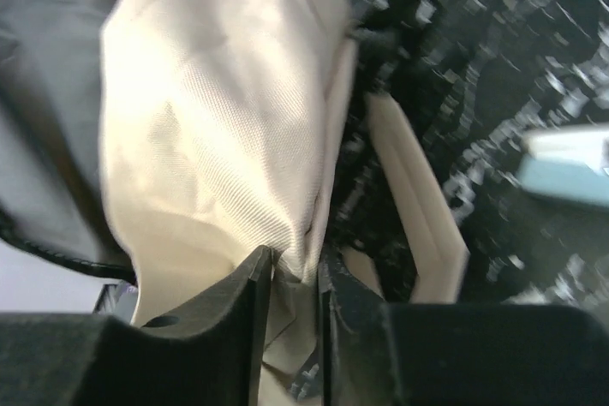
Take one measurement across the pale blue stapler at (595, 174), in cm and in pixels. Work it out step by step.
Real span ≈ 4.6 cm
Opposite edges: (595, 125), (595, 205)
Apparent span = 205 - 125 = 80 px
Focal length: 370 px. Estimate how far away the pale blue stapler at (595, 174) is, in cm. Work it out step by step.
Distance from the camera = focal length * real span / apparent span = 370 * 4.6 / 80 = 21.3 cm
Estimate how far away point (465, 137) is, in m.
0.294
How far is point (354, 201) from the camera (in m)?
0.364
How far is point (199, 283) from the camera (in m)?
0.161
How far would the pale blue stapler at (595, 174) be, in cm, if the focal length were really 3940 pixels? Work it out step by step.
Distance from the camera = focal length * real span / apparent span = 3940 * 4.6 / 80 = 226.6 cm
